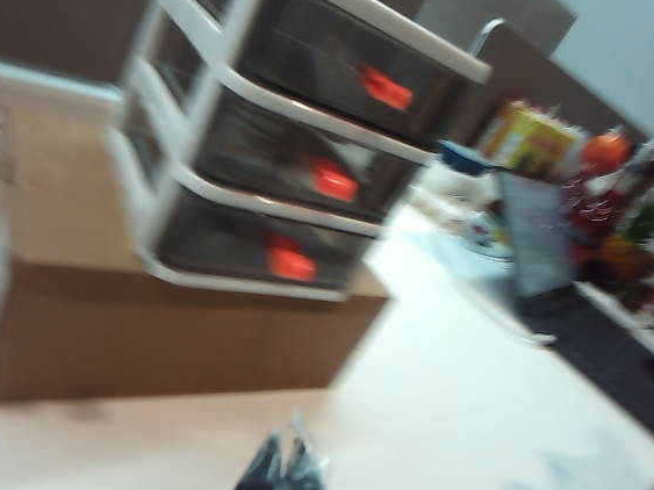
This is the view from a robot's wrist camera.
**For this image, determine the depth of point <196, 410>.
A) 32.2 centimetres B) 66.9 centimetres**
A

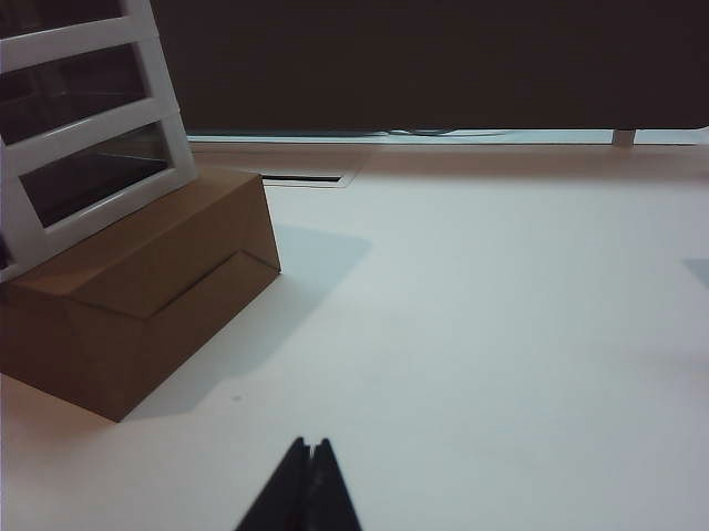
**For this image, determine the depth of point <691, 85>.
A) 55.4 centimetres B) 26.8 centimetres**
A

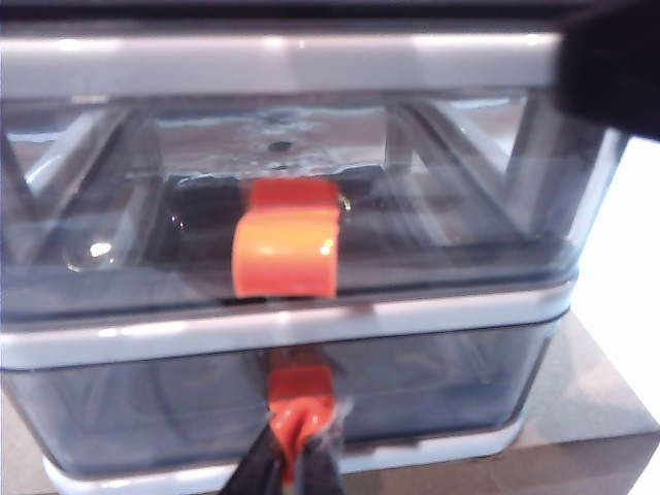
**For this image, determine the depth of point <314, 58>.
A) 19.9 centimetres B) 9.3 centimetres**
B

